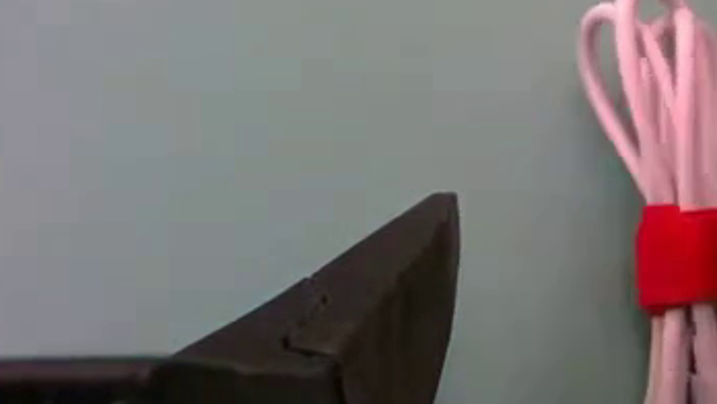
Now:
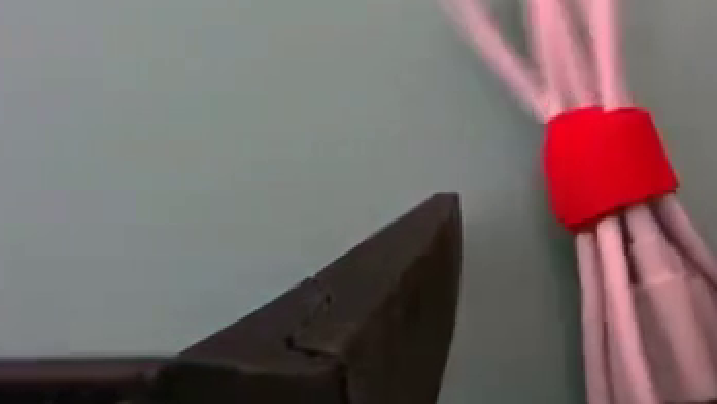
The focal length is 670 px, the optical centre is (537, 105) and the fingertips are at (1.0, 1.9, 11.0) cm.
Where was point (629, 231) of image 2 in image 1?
[693, 324]
